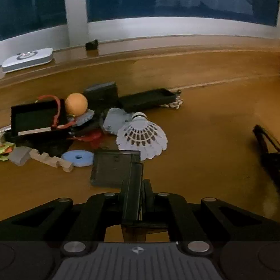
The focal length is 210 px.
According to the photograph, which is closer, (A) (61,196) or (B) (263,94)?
(A) (61,196)

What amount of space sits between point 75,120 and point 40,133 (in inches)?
2.34

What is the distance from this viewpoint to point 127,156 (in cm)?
27.4

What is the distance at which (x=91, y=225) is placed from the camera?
7.3 centimetres

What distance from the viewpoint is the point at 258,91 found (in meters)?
0.448

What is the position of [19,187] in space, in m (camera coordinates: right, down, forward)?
(-0.162, 0.066, 0.246)

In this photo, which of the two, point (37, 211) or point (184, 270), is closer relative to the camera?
point (184, 270)

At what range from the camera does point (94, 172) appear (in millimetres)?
264

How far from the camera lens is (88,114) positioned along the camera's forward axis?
0.333m

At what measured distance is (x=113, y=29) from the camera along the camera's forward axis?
1.333 feet

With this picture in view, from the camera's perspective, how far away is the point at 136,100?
37.9cm

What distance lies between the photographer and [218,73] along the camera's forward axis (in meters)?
0.448

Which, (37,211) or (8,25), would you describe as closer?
(37,211)

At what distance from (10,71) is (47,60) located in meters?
0.071

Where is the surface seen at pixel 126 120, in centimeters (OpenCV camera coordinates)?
(-2.2, -3.2, 34.6)

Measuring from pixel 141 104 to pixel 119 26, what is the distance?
0.192m

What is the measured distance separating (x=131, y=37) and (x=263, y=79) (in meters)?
0.379
